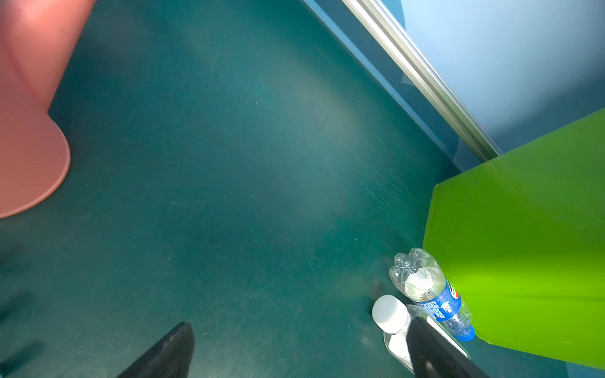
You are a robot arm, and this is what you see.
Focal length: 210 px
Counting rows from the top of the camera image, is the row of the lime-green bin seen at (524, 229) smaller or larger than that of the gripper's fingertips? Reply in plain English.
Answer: The row number is smaller for the lime-green bin seen at (524, 229).
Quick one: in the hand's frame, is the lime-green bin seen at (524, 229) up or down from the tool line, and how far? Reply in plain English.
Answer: The TCP, moving up or down in the gripper frame to center on the lime-green bin seen at (524, 229), needs to go 5.2 cm down.
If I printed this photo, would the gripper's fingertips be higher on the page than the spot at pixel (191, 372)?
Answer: Yes.
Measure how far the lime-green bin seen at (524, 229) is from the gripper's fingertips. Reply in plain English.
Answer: 32.3 cm.
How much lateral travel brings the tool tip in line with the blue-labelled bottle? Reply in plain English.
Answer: Roughly 17.1 cm to the right for the blue-labelled bottle.
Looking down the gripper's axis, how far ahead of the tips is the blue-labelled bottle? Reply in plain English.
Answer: About 13.2 cm, forward only.
